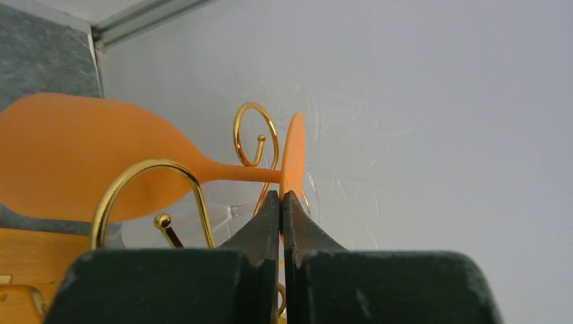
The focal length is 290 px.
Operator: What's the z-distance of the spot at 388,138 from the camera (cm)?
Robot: about 34.6 centimeters
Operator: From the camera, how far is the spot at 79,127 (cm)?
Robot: about 16.1 centimeters
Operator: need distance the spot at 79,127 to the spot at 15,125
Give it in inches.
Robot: about 1.3 inches
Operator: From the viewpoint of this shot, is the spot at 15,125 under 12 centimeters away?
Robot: no
